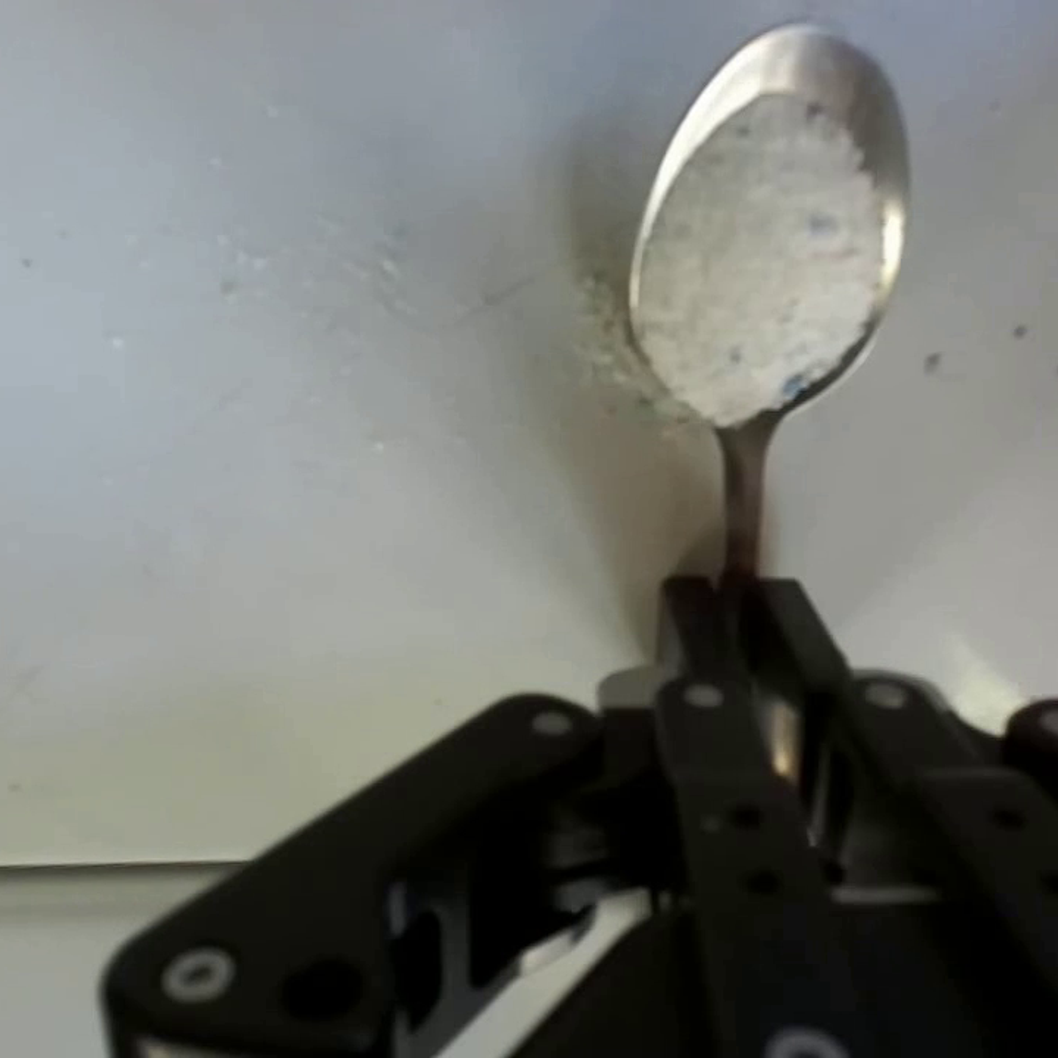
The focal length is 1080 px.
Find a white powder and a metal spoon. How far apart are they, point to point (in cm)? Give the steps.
White powder: pixel (763, 254), depth ≈ 15.2 cm
Metal spoon: pixel (795, 60), depth ≈ 14.3 cm
Offset in the image plane ≈ 2.4 cm
Depth offset = 15.2 - 14.3 = 0.9 cm
Straight-line distance = sqrt(offset in the image plane^2 + depth offset^2) = sqrt(2.4^2 + 0.9^2) = 2.6 cm
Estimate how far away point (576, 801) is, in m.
0.118
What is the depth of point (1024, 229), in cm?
16.0
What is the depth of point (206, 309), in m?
0.148
